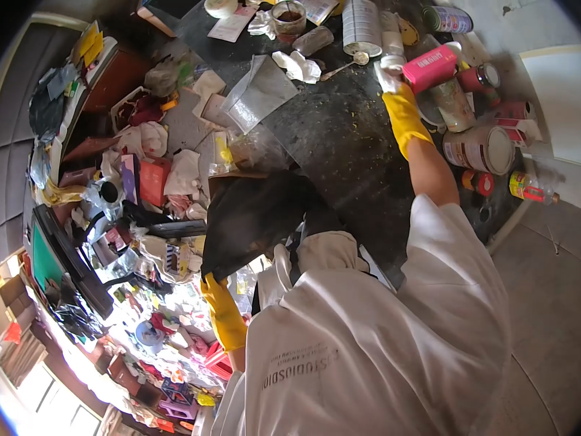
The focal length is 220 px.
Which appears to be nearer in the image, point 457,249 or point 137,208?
point 457,249

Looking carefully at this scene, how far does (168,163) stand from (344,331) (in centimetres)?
134.0

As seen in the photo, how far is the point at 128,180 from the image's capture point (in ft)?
3.85

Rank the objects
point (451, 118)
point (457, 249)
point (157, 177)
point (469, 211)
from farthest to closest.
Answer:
point (157, 177)
point (469, 211)
point (451, 118)
point (457, 249)

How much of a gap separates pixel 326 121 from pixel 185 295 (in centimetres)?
174.9

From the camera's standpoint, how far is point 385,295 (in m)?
0.22

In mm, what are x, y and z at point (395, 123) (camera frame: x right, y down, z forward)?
(224, -207, 412)

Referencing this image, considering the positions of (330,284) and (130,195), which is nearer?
(330,284)

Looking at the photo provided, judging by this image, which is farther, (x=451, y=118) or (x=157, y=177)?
(x=157, y=177)

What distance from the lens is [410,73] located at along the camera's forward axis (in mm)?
398

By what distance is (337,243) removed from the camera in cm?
46.7

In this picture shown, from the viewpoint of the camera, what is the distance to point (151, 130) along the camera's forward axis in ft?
3.87

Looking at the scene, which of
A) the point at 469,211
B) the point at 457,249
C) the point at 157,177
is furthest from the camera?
the point at 157,177

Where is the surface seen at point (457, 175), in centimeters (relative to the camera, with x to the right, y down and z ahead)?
(53.0, -14.3, 55.8)

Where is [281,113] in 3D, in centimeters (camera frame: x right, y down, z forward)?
(-2.5, -27.3, 53.8)

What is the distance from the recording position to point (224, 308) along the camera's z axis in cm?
48.9

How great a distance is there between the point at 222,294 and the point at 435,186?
0.51 meters

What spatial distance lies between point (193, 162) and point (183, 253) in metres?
0.61

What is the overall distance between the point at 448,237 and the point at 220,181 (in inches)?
39.82

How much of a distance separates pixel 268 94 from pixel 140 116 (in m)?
1.12

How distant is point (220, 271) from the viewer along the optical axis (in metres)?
0.53

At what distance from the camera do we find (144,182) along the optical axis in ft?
3.97

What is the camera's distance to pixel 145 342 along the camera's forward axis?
1547mm
